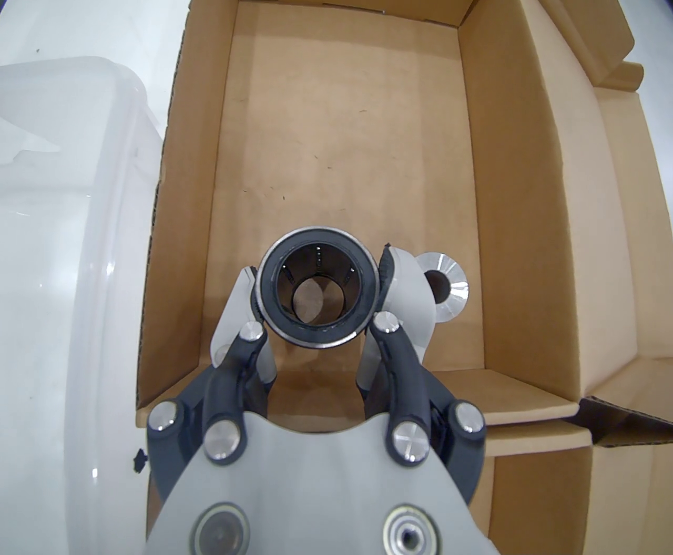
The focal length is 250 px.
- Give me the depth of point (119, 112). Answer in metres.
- 0.085 m.
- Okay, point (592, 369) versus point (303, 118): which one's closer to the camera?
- Point (592, 369).
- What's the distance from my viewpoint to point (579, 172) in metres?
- 0.149 m.
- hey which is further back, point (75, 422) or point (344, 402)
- Point (344, 402).
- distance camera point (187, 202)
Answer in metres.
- 0.139 m.
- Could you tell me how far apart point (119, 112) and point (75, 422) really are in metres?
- 0.106 m.
